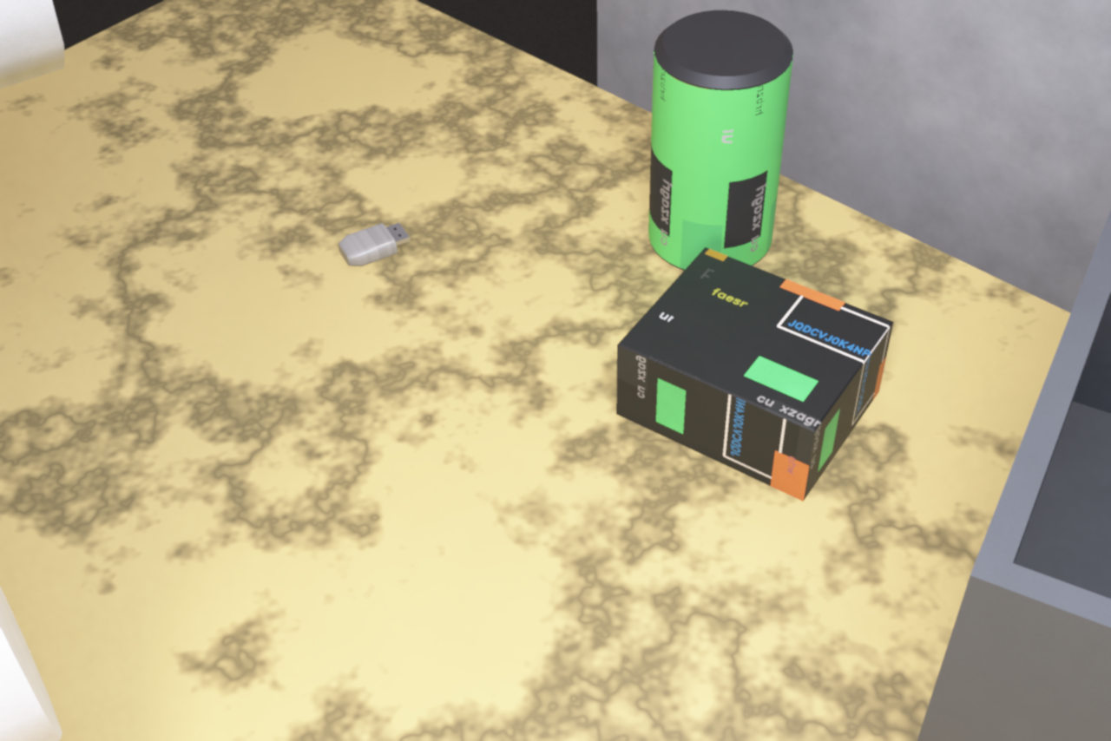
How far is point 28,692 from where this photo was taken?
0.317 m

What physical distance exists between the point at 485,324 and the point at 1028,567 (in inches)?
11.16

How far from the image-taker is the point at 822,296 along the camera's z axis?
632 millimetres

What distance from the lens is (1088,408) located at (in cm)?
63.9

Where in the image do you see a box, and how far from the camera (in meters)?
(752, 370), 0.599 meters

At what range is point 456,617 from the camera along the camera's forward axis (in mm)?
569

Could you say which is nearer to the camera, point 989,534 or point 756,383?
point 989,534

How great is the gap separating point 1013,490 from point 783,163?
97.2 cm

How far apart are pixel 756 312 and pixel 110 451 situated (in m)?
0.307

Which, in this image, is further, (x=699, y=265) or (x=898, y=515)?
(x=699, y=265)

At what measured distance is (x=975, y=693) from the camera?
0.339m

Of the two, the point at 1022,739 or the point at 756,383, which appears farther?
the point at 756,383

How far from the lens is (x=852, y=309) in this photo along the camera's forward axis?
2.051ft

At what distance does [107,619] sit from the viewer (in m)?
0.573

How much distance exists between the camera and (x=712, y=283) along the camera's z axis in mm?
640

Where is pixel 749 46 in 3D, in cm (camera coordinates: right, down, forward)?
(9.2, -15.3, 64.5)

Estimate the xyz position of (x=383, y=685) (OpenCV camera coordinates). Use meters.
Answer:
(-0.069, 0.126, 0.547)

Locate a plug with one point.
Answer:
(372, 244)

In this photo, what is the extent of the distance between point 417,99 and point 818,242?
26.6cm
